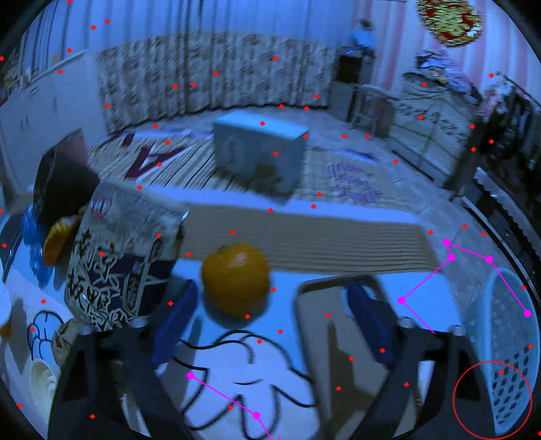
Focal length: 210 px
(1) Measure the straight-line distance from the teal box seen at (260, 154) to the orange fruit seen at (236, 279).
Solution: 14.6 cm
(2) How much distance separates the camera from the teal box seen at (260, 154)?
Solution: 21.7 cm
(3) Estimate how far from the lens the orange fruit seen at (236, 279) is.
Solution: 11.7 cm
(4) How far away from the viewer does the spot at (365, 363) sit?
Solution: 10.7 cm
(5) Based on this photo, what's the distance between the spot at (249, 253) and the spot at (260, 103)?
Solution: 259.1 cm
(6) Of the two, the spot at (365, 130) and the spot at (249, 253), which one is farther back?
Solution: the spot at (365, 130)
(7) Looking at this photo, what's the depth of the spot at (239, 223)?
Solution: 19.6 cm
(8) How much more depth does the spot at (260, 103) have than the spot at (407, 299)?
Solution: 211.5 cm
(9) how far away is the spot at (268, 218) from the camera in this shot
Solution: 20.5 cm
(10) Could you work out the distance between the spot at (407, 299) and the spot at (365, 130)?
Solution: 254.4 cm
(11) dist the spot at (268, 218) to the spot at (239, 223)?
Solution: 2.8 cm
